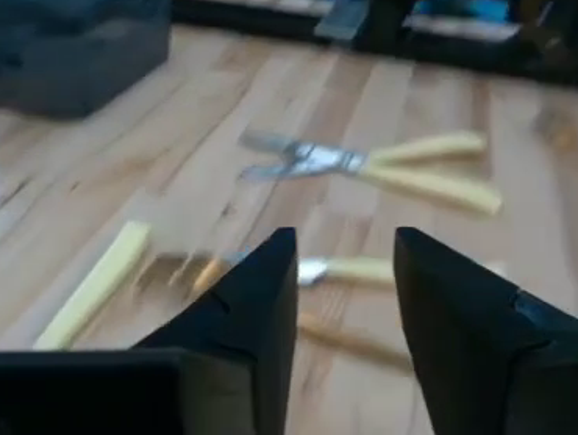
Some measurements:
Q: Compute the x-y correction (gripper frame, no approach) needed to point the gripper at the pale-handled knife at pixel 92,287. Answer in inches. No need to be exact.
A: Left 5 in / down 5 in
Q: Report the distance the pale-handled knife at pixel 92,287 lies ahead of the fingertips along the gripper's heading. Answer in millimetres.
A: About 162 mm
